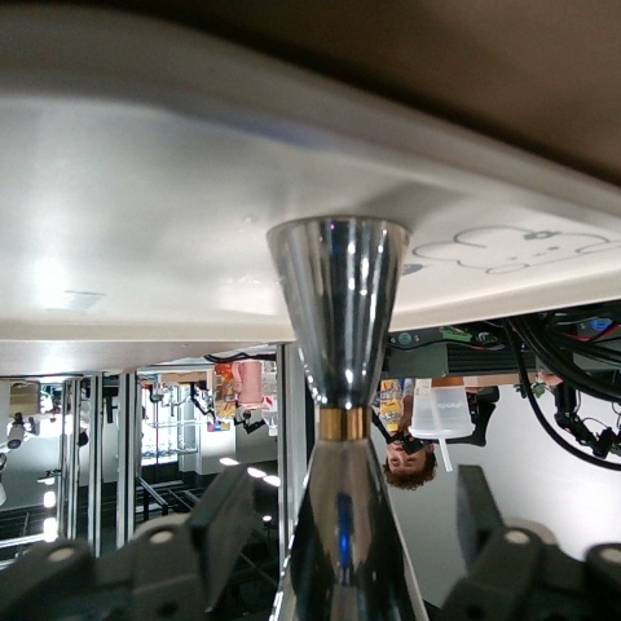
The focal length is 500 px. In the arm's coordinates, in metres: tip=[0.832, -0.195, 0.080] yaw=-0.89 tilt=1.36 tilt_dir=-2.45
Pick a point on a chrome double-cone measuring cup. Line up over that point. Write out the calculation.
Chrome double-cone measuring cup: at (340, 304)
Going straight down, the gripper lands at: (340, 257)
Error right in the image ≈ 0.002 m
Error up in the image ≈ 0.038 m (as if seen from straight overhead; perspective puts the point's pixel below the landing spot)
Image right, in the arm's axes = (cos(yaw), sin(yaw)) = (cos(-0.89), sin(-0.89)) = (0.629, -0.777)
Image up, in the arm's axes = (-sin(yaw), cos(yaw)) = (0.777, 0.629)
Move = error right × image right + error up × image up = 0.002 × (0.629, -0.777) + 0.038 × (0.777, 0.629) = (0.031, 0.022) m
Goal = tip + move = (0.832, -0.195) + (0.031, 0.022) = (0.863, -0.173) m
Distance to move = √(0.031² + 0.022²) = 0.038 m
Lined up to begin with (within 0.02 m)? 0.038 ≥ 0.02, so no
